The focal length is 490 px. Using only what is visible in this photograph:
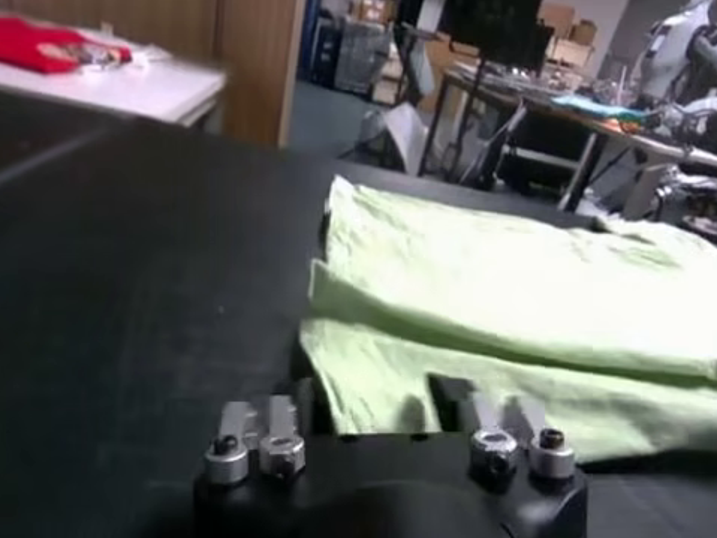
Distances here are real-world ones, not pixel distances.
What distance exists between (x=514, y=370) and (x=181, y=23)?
129.1 cm

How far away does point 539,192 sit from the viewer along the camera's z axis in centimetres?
386.7

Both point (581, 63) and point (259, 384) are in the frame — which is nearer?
point (259, 384)

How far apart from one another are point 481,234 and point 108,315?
0.330 m

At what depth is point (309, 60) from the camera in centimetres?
646.8

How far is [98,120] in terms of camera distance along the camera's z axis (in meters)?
0.517

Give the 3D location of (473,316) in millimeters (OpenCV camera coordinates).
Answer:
(75, 31, 322)

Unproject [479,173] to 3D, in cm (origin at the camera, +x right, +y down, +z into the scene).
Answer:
(55.9, -44.2, 227.8)

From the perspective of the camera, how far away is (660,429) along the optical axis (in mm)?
255

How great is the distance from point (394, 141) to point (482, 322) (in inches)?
116.42

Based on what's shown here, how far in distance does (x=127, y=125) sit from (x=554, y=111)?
70.96 inches

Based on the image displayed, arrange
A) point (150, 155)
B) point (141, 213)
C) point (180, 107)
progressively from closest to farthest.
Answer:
point (141, 213)
point (150, 155)
point (180, 107)

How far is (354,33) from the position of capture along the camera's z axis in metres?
5.709

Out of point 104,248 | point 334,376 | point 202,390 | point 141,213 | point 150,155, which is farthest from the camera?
point 150,155

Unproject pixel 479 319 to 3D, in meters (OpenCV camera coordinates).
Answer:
(0.079, 0.033, 0.322)

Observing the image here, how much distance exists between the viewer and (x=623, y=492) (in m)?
0.222

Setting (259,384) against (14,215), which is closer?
(259,384)

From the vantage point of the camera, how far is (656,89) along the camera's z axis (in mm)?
2524

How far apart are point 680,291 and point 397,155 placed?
308.3cm

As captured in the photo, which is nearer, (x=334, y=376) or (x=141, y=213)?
(x=334, y=376)

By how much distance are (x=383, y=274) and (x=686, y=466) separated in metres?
0.204

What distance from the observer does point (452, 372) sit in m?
0.260

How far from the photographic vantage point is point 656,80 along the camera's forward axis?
250.7 cm
